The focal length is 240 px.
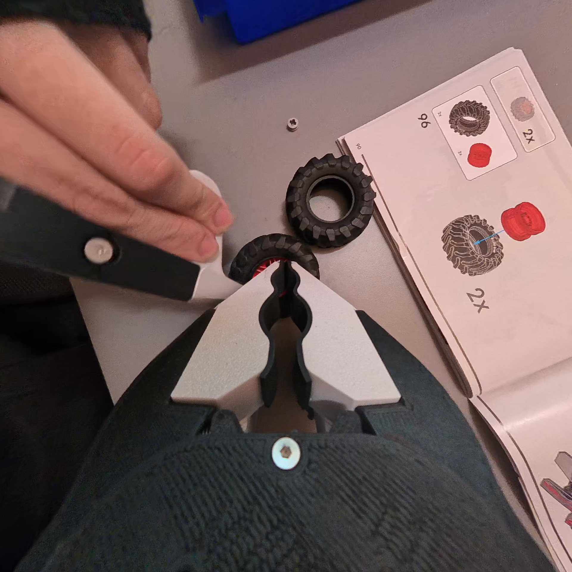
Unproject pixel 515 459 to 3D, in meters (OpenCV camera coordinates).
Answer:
(0.137, 0.103, 0.143)

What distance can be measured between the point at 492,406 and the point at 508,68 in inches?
8.65

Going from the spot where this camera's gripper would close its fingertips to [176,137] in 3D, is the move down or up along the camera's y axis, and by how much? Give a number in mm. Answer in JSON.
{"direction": "up", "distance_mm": 95}

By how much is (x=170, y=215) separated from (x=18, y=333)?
0.23 m

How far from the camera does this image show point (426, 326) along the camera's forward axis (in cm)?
16.4

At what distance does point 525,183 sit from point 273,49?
0.637 ft

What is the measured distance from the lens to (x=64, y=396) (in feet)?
0.62

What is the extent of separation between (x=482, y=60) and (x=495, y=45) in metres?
0.01

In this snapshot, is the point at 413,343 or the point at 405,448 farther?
the point at 413,343

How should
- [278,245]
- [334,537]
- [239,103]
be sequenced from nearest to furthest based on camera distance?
[334,537]
[278,245]
[239,103]

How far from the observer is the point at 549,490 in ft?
0.49

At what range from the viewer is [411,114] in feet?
0.53

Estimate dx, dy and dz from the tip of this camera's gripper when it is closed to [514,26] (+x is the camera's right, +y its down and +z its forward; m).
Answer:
(0.151, -0.157, 0.006)

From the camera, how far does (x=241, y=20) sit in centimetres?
15.5

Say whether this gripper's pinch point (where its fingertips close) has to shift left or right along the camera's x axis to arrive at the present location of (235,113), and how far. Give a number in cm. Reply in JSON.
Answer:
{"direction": "left", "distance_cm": 3.6}

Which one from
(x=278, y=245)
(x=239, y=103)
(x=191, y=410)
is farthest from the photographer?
(x=239, y=103)

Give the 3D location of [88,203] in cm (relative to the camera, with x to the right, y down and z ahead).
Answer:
(-5.6, -2.3, 6.8)

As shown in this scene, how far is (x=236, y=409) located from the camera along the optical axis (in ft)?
0.22

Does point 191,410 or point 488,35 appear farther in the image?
point 488,35

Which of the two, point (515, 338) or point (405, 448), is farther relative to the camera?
point (515, 338)

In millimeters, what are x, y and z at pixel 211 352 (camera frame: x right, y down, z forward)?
(-24, 21, 76)

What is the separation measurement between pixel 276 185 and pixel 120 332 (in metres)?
0.16

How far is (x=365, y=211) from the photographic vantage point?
0.15m

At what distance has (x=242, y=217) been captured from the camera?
17.4cm

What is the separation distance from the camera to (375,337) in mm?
82

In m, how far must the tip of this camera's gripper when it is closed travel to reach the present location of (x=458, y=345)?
0.12

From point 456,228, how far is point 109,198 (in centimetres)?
18.6
